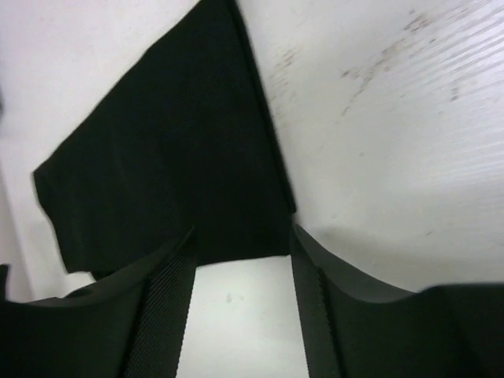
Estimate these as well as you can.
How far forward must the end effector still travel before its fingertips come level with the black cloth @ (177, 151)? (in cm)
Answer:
9.6 centimeters.
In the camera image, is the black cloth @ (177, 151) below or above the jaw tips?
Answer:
Above.
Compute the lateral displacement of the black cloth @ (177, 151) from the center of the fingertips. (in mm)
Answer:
53 millimeters left.
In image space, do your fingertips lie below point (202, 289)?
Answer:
No.
